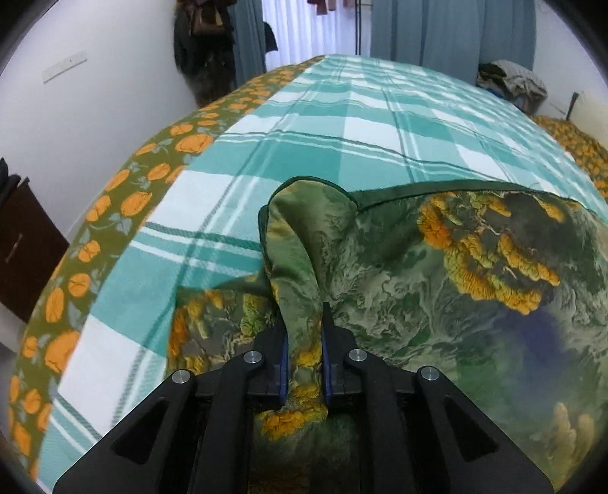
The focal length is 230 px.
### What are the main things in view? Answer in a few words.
Gripper, patterned fabrics, bed, curtains, hanging clothes, dark cabinet

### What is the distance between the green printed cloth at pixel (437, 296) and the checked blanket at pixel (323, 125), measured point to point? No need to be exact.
about 27 centimetres

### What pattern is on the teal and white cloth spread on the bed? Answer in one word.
Checked

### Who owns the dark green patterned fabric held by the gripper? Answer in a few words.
Can't tell from the photo.

